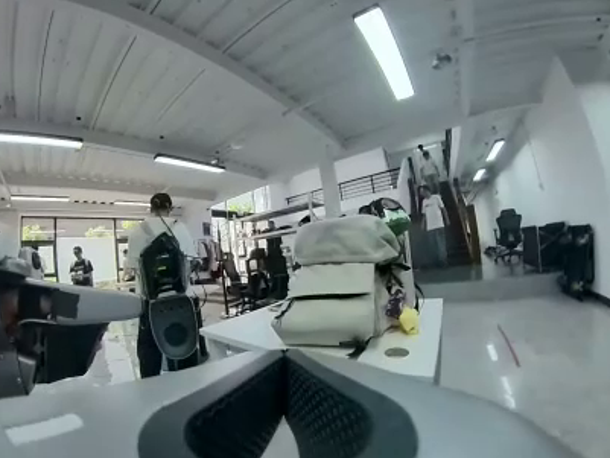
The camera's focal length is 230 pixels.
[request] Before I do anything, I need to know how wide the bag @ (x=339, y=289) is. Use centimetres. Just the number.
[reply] 28.3
